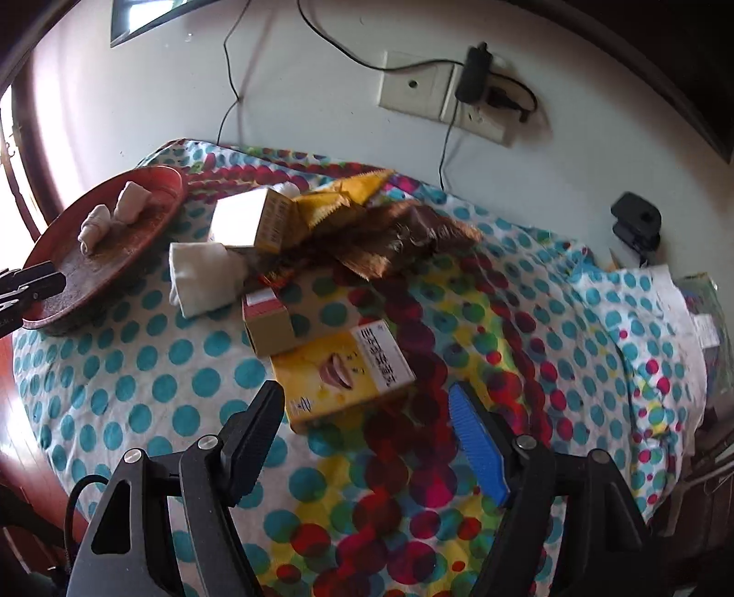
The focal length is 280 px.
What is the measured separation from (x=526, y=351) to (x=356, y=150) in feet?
1.147

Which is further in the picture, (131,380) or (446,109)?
(446,109)

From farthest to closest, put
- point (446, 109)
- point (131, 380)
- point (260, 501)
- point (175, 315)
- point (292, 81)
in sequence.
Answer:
point (292, 81) → point (446, 109) → point (175, 315) → point (131, 380) → point (260, 501)

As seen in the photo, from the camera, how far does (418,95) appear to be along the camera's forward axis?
0.275m

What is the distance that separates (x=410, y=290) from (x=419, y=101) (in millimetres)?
248

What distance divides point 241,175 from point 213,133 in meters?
0.161

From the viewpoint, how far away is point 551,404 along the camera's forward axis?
0.686 feet

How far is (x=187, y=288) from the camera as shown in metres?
0.184

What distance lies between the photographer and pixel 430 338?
238 mm

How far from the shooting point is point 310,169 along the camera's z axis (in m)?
0.379

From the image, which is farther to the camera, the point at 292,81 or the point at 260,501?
the point at 292,81

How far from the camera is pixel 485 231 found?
0.354 m

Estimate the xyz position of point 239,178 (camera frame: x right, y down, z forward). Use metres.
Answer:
(-0.193, -0.204, 0.365)

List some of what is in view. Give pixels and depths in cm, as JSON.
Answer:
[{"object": "small box", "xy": [268, 328], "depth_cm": 16.8}]

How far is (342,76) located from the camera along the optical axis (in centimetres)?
28.2

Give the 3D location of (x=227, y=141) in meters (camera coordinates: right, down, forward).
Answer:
(-0.255, -0.314, 0.403)

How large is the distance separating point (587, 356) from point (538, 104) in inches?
12.22

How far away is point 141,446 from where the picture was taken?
5.69 inches
